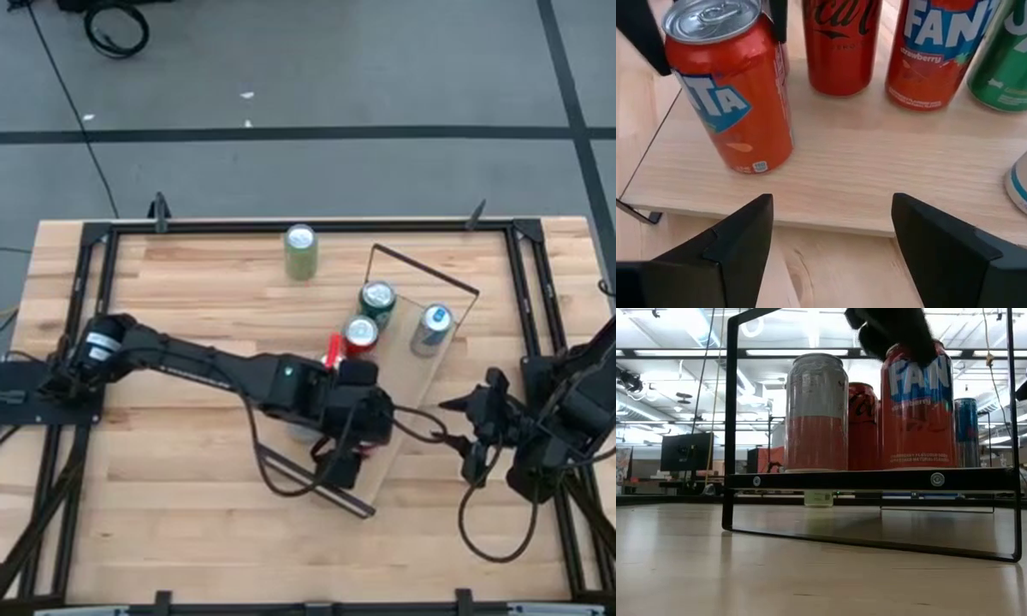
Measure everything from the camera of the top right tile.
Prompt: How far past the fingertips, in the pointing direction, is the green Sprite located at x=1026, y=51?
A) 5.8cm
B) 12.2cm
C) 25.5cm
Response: B

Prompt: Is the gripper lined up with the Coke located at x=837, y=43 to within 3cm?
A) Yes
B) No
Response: B

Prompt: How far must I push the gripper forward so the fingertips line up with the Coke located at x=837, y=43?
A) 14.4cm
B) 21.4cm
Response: A

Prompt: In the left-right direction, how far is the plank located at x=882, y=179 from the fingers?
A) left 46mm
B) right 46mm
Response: B

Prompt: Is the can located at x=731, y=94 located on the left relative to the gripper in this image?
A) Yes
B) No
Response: A

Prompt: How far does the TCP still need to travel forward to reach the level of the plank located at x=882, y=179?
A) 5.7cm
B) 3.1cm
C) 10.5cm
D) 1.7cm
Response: C

